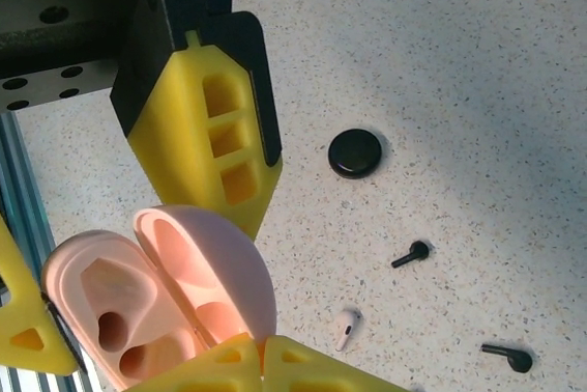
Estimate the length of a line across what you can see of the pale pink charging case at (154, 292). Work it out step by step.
Physical size ≈ 4.4 cm
Endpoints: (68, 323), (259, 255)
Size in pixels = √((259 − 68)² + (323 − 255)²) = 203 px
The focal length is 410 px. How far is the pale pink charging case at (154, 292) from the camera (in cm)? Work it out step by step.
Depth = focal length × physical size ÷ size in pixels = 410 × 4.4 ÷ 203 = 8.9 cm
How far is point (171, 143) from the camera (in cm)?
11.6
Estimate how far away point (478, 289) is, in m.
0.322
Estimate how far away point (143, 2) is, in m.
0.105
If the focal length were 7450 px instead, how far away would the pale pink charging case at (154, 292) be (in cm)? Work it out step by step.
Depth = focal length × physical size ÷ size in pixels = 7450 × 4.4 ÷ 203 = 161.5 cm
